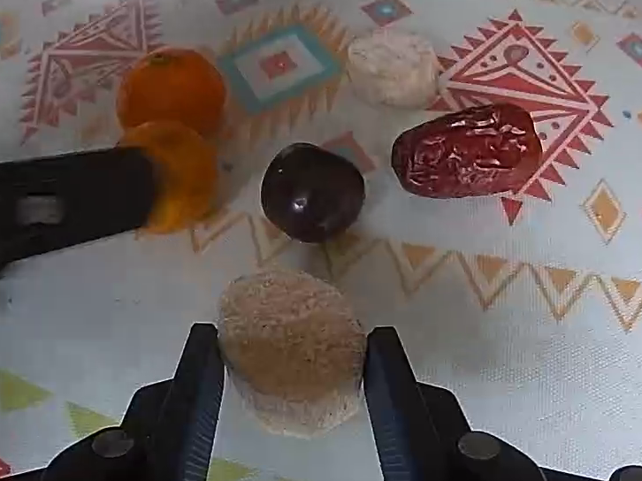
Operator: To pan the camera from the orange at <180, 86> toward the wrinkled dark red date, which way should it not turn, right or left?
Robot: left
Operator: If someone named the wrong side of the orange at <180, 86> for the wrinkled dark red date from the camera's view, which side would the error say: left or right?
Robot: left
